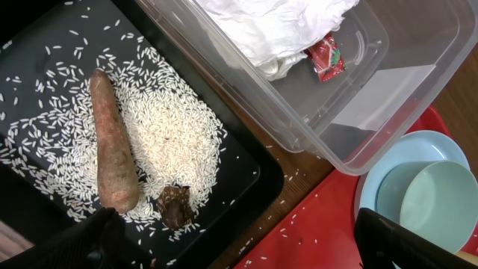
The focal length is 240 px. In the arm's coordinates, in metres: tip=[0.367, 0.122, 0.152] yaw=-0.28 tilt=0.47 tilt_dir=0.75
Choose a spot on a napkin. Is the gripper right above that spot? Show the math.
Napkin: pixel (269, 30)
Where the gripper would land: (199, 158)
Error right in the picture: about 0.061 m
Error up in the picture: about 0.124 m
Picture right, in the arm's axes = (cos(yaw), sin(yaw)) = (cos(-0.28), sin(-0.28)) = (0.961, -0.276)
Picture up, in the arm's axes = (-sin(yaw), cos(yaw)) = (0.276, 0.961)
Move = error right * picture right + error up * picture up = 0.061 * (0.961, -0.276) + 0.124 * (0.276, 0.961) = (0.093, 0.102) m
New position = tip + move = (0.367, 0.122) + (0.093, 0.102) = (0.460, 0.224) m
Distance to move = sqrt(0.093^2 + 0.102^2) = 0.138 m
Lined up (within 0.02 m)? 0.138 >= 0.02, so no
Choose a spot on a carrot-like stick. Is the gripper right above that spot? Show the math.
Carrot-like stick: pixel (112, 142)
Where the gripper would land: (199, 158)
Error right in the picture: about -0.076 m
Error up in the picture: about 0.020 m
Picture right, in the arm's axes = (cos(yaw), sin(yaw)) = (cos(-0.28), sin(-0.28)) = (0.961, -0.276)
Picture up, in the arm's axes = (-sin(yaw), cos(yaw)) = (0.276, 0.961)
Move = error right * picture right + error up * picture up = -0.076 * (0.961, -0.276) + 0.020 * (0.276, 0.961) = (-0.068, 0.040) m
New position = tip + move = (0.367, 0.122) + (-0.068, 0.040) = (0.299, 0.162) m
Distance to move = sqrt((-0.068)^2 + 0.040^2) = 0.079 m
Lined up (within 0.02 m)? 0.079 >= 0.02, so no
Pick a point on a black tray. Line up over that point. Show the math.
Black tray: pixel (246, 175)
Where the gripper would land: (199, 158)
Error right in the picture: about 0.052 m
Error up in the picture: about -0.021 m
Picture right, in the arm's axes = (cos(yaw), sin(yaw)) = (cos(-0.28), sin(-0.28)) = (0.961, -0.276)
Picture up, in the arm's axes = (-sin(yaw), cos(yaw)) = (0.276, 0.961)
Move = error right * picture right + error up * picture up = 0.052 * (0.961, -0.276) + (-0.021) * (0.276, 0.961) = (0.044, -0.035) m
New position = tip + move = (0.367, 0.122) + (0.044, -0.035) = (0.411, 0.087) m
Distance to move = sqrt(0.044^2 + (-0.035)^2) = 0.056 m
Lined up before the move (within 0.02 m)? 0.056 >= 0.02, so no
